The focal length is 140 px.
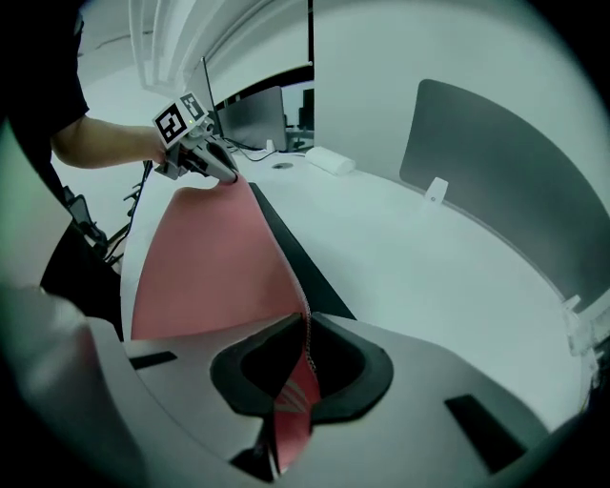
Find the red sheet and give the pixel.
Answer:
(297, 395)

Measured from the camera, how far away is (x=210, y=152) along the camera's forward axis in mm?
214

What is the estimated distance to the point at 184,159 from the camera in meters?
0.202

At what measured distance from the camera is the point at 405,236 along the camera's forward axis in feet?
0.635

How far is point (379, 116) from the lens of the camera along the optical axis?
0.417 metres

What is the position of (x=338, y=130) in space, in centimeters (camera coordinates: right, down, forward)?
(14.5, -52.1, 55.9)

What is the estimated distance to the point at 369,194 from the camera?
0.278m

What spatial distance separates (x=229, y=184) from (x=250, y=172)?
0.564 ft

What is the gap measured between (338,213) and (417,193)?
23.3cm

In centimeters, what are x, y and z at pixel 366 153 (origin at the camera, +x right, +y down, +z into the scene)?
(25.9, -38.9, 54.7)

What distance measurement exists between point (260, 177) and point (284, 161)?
141 mm

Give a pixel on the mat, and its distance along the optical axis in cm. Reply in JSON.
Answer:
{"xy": [213, 268], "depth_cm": 14.2}

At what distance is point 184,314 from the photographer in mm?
115

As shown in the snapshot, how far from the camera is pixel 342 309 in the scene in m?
0.126

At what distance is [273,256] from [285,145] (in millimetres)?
508

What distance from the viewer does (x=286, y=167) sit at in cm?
40.4

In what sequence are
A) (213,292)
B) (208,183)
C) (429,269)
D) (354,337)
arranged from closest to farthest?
1. (354,337)
2. (213,292)
3. (429,269)
4. (208,183)

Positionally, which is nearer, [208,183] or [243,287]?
[243,287]

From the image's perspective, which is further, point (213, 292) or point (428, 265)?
point (428, 265)
